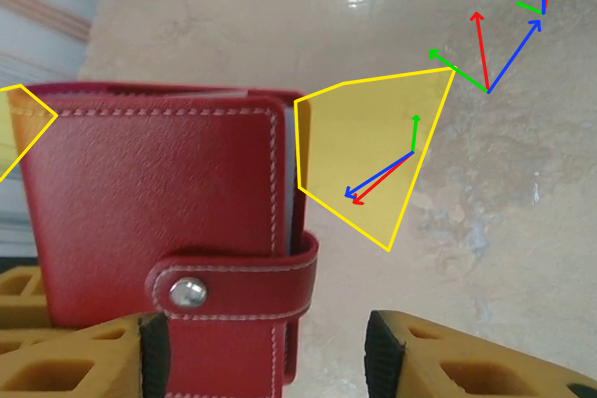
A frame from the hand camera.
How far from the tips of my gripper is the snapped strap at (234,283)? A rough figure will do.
The straight-line distance between the gripper tips and the snapped strap at (234,283) is 3 cm.
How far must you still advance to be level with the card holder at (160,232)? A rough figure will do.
Looking down the gripper's axis, the fingertips are behind the card holder at (160,232) by 3 cm.
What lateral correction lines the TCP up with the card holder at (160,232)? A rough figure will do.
For the fingers to line up with the card holder at (160,232), the hand should shift 3 cm left.
